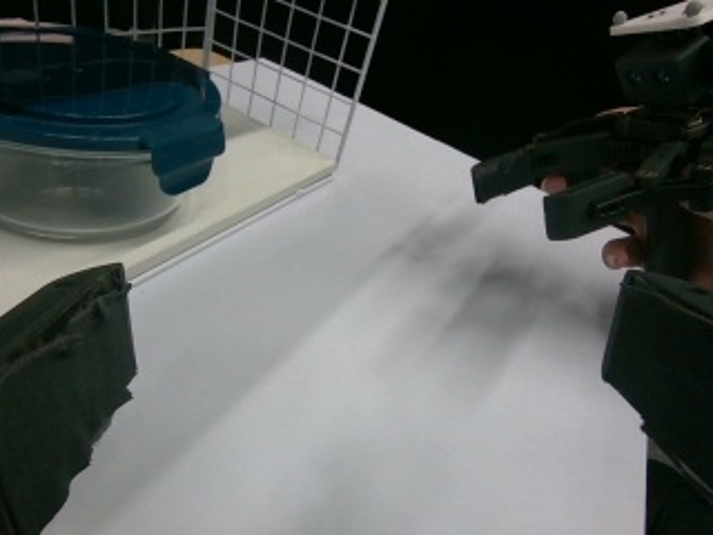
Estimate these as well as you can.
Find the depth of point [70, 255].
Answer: roughly 9.2 in
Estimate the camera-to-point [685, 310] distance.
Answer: roughly 2.9 in
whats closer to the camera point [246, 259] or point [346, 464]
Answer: point [346, 464]
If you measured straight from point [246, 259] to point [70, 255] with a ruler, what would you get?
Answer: roughly 3.8 in
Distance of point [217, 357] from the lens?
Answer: roughly 9.1 in
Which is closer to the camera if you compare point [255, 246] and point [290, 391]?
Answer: point [290, 391]
